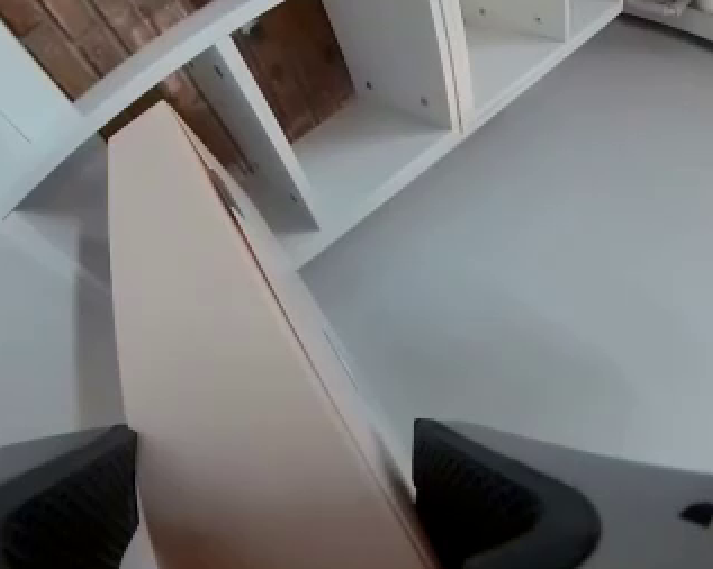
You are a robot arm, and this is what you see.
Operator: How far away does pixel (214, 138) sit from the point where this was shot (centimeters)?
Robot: Looks like 56.2 centimetres.
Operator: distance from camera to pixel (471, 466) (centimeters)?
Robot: Maybe 7.9 centimetres.
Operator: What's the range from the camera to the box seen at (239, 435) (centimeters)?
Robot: Depth: 8.5 centimetres.
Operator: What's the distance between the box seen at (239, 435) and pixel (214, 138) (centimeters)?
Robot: The distance is about 61.7 centimetres.
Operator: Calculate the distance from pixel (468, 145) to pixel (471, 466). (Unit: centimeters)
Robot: Roughly 101.5 centimetres in a straight line.
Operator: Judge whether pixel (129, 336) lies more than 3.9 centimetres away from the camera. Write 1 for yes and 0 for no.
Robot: 1
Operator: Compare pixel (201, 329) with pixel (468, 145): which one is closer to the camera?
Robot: Closer: pixel (201, 329)
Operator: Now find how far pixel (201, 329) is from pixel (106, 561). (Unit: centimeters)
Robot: Best guess: 7.2 centimetres.
